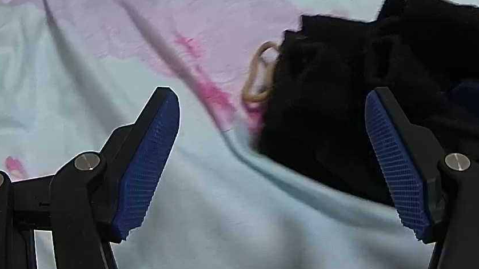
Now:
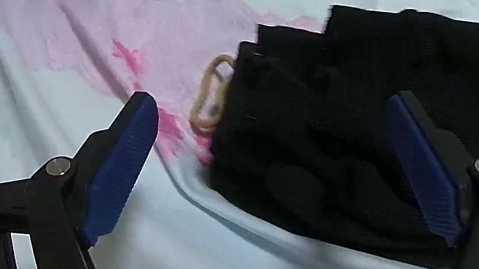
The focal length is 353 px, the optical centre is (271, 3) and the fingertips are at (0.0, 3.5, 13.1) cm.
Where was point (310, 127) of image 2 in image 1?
[350, 104]
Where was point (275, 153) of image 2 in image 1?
[319, 125]
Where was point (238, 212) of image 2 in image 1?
[286, 173]
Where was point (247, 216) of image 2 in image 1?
[293, 177]
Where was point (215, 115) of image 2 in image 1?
[264, 92]
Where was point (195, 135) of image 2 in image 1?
[246, 110]
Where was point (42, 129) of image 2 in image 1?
[113, 107]
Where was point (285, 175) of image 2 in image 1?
[330, 145]
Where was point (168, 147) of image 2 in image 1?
[226, 118]
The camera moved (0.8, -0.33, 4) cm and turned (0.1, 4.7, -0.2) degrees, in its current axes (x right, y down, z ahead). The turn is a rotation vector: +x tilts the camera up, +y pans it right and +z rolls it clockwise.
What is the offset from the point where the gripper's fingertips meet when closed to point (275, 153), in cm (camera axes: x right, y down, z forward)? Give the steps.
Same point in image 1: (319, 125)
Lens distortion: too large to triangulate
Depth ≈ 14.2 cm
Right of the camera ≈ 0.2 cm
Down from the camera ≈ 6.4 cm
From the fingertips = (right, down, depth) - fingertips = (0.2, 6.4, 14.2) - (0.0, 3.5, 13.1) = (0.2, 2.9, 1.1) cm
Is that point where the fingertips would close? no
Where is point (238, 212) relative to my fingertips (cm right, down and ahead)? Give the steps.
Same point in image 1: (286, 173)
Lens distortion: too large to triangulate
Depth ≈ 14.0 cm
Right of the camera ≈ -1.5 cm
Down from the camera ≈ 9.5 cm
From the fingertips = (right, down, depth) - fingertips = (-1.5, 9.5, 14.0) - (0.0, 3.5, 13.1) = (-1.5, 6.0, 0.9) cm
Is that point where the fingertips would close? no
